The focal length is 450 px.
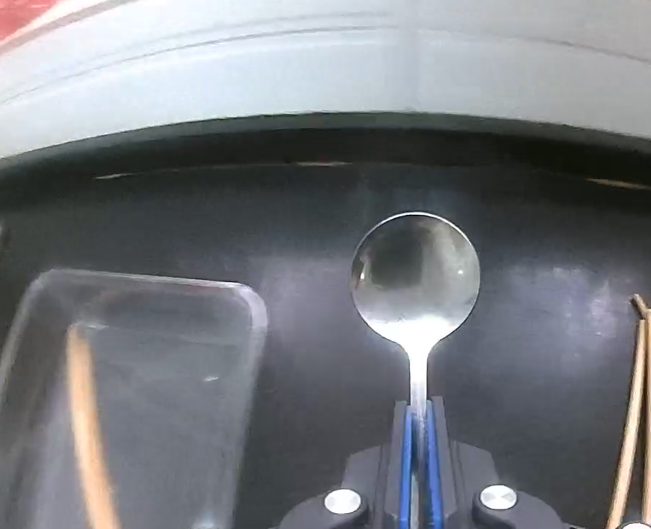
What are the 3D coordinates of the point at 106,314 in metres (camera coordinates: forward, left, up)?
(0.313, 0.171, -0.034)

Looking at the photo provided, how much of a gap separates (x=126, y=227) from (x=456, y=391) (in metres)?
0.307

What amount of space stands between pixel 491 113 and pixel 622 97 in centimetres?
10.5

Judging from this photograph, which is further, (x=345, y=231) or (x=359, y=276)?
(x=345, y=231)

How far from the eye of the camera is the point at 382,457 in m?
0.094

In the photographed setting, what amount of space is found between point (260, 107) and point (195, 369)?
0.683ft

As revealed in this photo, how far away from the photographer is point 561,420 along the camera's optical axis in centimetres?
22.9

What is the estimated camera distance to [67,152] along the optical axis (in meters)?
0.399

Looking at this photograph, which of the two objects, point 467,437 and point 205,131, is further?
point 205,131

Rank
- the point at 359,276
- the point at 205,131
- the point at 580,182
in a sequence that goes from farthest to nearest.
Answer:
1. the point at 205,131
2. the point at 580,182
3. the point at 359,276

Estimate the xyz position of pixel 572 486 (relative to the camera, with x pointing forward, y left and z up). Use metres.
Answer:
(0.207, -0.140, -0.130)

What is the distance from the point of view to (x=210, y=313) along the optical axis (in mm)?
277

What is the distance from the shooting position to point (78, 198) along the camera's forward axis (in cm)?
41.2

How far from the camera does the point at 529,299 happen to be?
0.275 meters

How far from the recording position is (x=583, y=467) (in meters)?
0.211

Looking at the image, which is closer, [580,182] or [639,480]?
[639,480]

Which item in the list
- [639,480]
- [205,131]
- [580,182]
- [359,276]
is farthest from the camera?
[205,131]

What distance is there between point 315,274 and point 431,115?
0.151m

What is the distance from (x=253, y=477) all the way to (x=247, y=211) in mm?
202

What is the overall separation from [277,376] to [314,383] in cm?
2.5

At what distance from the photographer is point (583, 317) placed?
0.856 ft

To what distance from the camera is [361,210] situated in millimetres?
337

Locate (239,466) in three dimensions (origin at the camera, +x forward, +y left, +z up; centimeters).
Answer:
(25.0, 5.7, -12.1)
